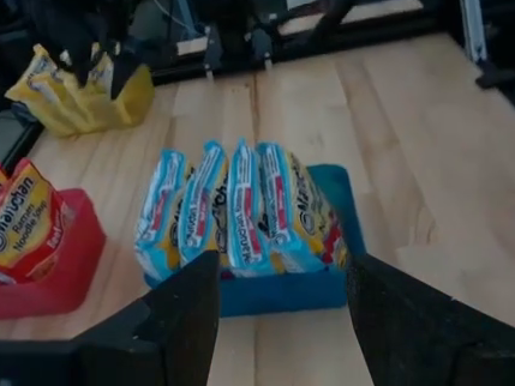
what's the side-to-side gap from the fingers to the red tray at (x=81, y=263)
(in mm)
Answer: left 195
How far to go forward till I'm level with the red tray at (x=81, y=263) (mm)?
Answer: 268
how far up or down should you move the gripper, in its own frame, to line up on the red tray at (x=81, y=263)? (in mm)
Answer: down 144
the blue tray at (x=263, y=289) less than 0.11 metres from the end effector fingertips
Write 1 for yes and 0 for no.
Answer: 0
